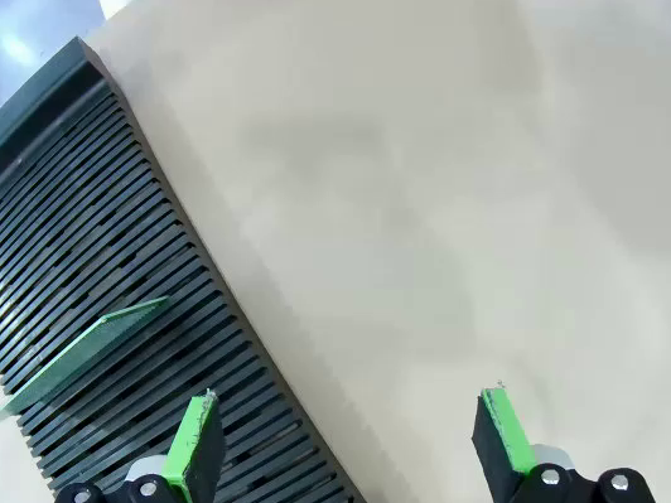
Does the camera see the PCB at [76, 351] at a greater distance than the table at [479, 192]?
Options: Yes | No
No
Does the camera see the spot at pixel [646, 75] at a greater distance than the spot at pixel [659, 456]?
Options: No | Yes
Yes
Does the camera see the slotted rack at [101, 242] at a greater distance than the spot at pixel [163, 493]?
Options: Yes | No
Yes
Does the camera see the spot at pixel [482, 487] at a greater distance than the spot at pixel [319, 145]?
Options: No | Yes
No
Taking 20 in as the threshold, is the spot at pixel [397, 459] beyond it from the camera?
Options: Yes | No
No
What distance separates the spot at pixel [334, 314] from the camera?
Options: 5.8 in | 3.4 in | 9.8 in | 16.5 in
9.8 in
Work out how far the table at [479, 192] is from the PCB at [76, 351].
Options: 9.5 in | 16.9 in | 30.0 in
9.5 in
